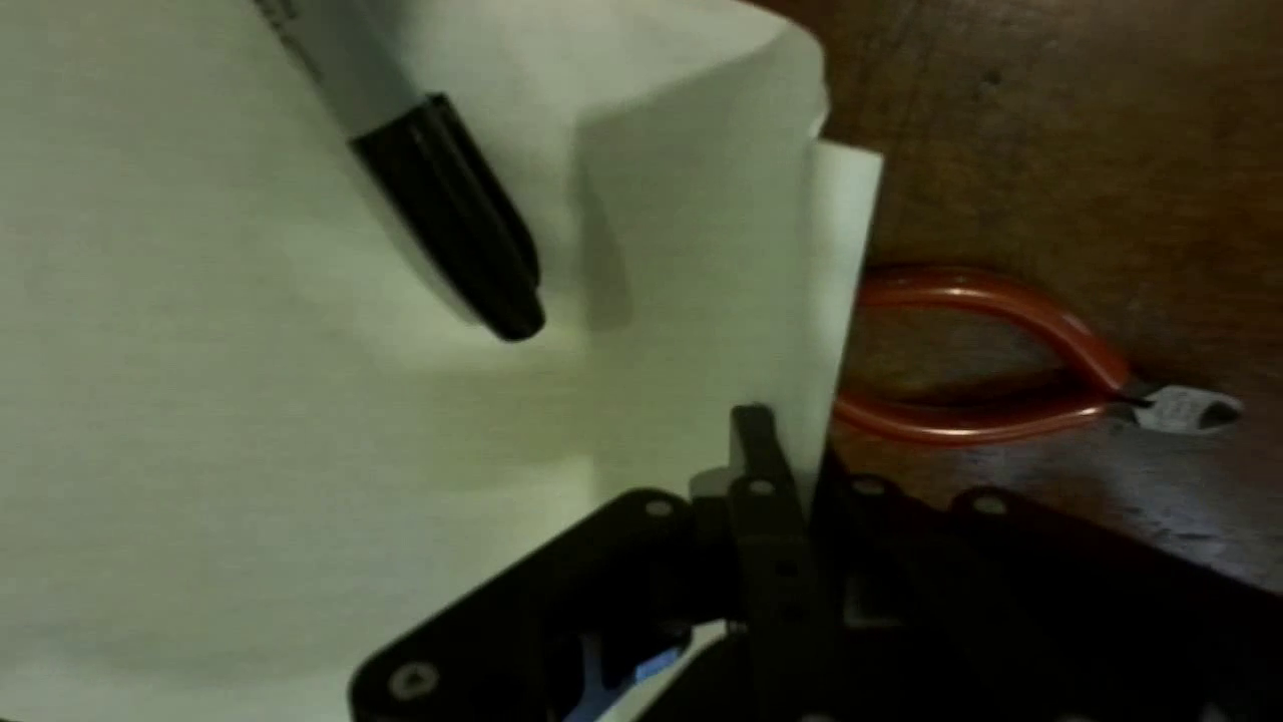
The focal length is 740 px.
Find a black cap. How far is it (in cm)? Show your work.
Position in the image: (451, 215)
Opposite edges: (398, 119), (533, 335)
Span in pixels = √((533 − 398)² + (335 − 119)²) = 255 px
Physical span ≈ 5.0 cm
Depth = focal length × physical span ÷ span in pixels = 740 × 5.0 ÷ 255 = 14.5 cm
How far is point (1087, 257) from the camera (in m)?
0.17
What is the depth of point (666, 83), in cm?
13.9
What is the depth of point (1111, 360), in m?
0.18
